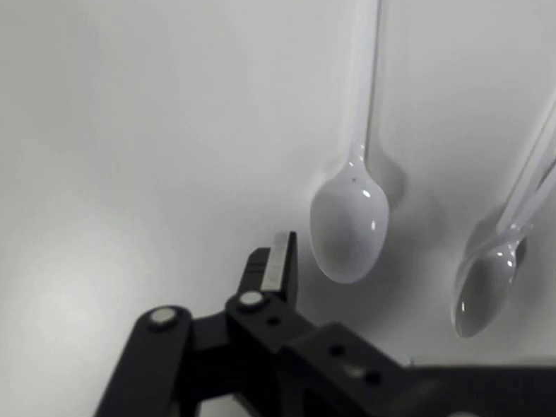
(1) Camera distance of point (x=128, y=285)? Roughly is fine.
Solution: ~10 inches
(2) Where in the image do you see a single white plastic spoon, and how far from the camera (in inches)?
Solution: (x=348, y=229), 9 inches
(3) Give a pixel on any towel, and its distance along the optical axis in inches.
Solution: This photo doesn't show any towel.
